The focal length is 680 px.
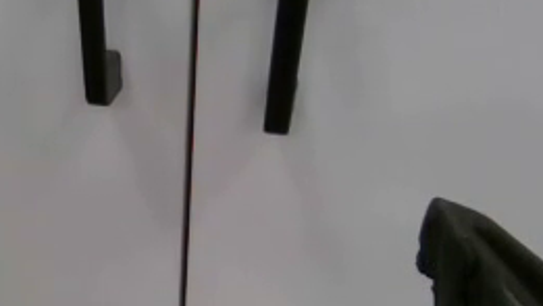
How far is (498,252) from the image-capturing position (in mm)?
116

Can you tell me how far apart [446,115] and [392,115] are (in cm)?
2.2

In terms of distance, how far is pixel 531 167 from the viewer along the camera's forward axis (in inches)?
12.90

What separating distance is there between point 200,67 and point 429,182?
11.8 cm

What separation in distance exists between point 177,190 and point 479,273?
0.249 metres

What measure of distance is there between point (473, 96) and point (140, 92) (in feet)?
0.472

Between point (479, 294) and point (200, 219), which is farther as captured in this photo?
point (200, 219)

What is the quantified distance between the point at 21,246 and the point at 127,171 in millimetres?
95

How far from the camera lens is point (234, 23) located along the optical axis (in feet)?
0.986

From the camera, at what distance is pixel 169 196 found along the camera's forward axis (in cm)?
35.2

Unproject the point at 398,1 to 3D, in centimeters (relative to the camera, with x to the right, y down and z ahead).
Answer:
(4.7, -5.8, 29.2)

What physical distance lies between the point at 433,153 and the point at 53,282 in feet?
0.749

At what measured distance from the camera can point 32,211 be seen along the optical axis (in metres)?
0.367

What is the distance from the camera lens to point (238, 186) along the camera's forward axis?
1.133ft

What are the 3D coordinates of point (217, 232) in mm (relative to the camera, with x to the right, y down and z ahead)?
(-29, 43, 362)

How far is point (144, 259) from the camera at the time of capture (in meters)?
0.377

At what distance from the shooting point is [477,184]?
1.096 ft

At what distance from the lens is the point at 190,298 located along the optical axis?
39.2 cm

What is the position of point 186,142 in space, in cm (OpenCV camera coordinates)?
(-4.2, -0.5, 33.4)

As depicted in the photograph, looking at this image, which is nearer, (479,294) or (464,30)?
(479,294)
